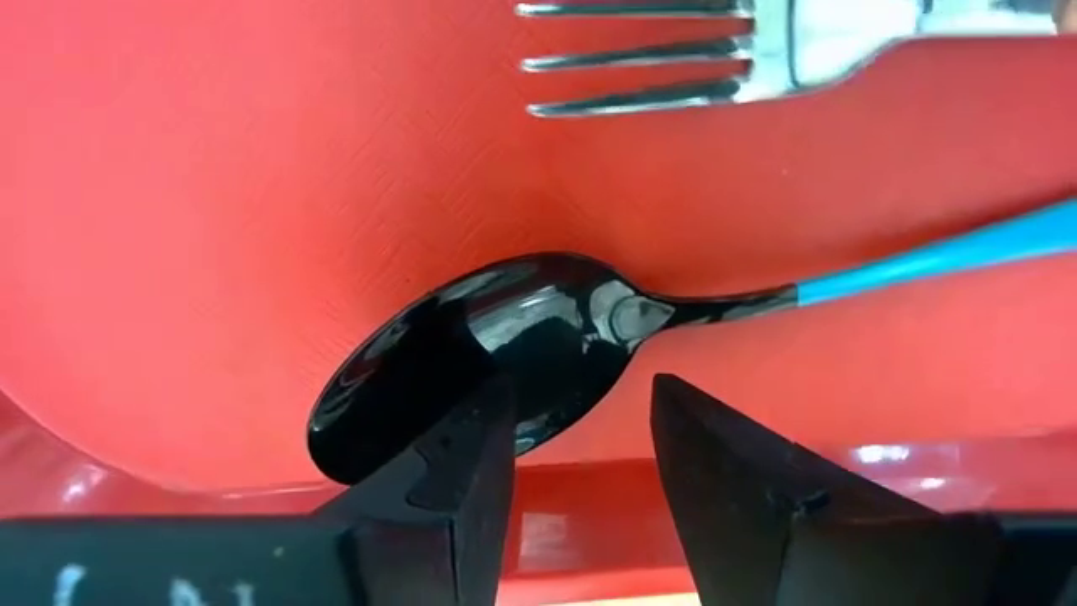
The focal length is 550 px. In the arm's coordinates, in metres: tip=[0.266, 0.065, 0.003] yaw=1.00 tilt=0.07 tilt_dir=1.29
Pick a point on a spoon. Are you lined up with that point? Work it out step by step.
Spoon: at (488, 364)
Where the gripper would land: (593, 402)
Offset right in the image ≈ -0.020 m
Offset up in the image ≈ 0.011 m
Image right, in the arm's axes = (cos(yaw), sin(yaw)) = (cos(1.00), sin(1.00)) = (0.540, 0.841)
Image up, in the arm's axes = (-sin(yaw), cos(yaw)) = (-0.841, 0.540)
Move = offset right × image right + offset up × image up = -0.020 × (0.540, 0.841) + 0.011 × (-0.841, 0.540) = (-0.020, -0.011) m
Goal = tip + move = (0.266, 0.065) + (-0.020, -0.011) = (0.246, 0.054) m
Distance to move = √((-0.020)² + (-0.011)²) = 0.023 m
Lined up (within 0.02 m)? 0.023 ≥ 0.02, so no
